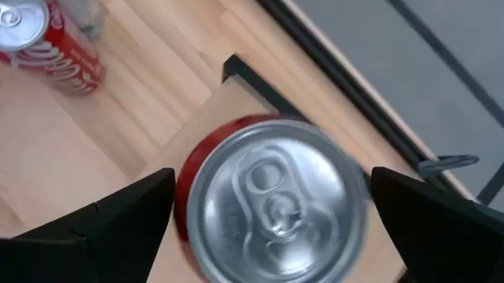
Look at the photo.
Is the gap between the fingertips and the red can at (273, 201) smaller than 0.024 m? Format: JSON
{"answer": true}
